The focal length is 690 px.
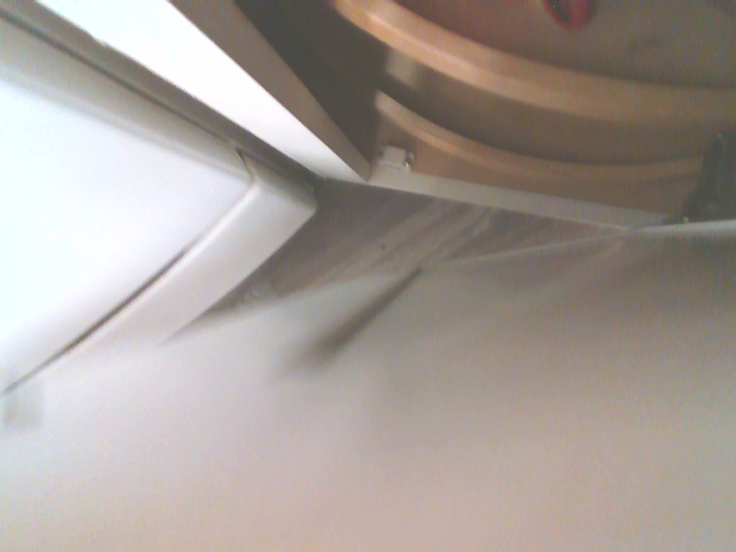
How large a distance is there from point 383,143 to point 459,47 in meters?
0.375

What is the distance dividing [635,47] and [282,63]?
19.7 cm

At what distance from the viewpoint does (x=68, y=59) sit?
310mm

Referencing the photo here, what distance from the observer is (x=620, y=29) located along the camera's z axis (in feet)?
1.272

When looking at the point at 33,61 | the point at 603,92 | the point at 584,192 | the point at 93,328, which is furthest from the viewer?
the point at 584,192

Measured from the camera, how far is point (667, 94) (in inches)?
14.49

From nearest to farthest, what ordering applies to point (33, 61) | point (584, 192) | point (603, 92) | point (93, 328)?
point (33, 61) → point (603, 92) → point (93, 328) → point (584, 192)

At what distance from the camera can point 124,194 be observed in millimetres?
398

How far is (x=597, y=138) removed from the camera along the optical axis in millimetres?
675

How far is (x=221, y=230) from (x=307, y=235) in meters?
0.301

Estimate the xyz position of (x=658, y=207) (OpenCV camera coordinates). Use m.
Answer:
(0.307, -0.074, 0.742)

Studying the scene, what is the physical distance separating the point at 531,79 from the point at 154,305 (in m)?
0.380

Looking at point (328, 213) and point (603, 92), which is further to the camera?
point (328, 213)

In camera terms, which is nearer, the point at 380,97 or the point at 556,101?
the point at 556,101

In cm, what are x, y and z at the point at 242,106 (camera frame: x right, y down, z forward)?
(-6.5, -8.9, 36.2)

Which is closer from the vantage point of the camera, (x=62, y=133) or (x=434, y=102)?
(x=62, y=133)

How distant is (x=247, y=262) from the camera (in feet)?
2.390

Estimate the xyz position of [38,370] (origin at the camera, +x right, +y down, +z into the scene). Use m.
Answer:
(-0.259, 0.073, 0.554)

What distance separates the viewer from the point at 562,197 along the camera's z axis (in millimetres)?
758

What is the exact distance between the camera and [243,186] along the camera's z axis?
54.0 centimetres

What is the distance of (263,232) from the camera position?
0.675 metres

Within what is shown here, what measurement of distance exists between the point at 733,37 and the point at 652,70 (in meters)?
0.044

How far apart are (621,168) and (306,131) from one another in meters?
0.381
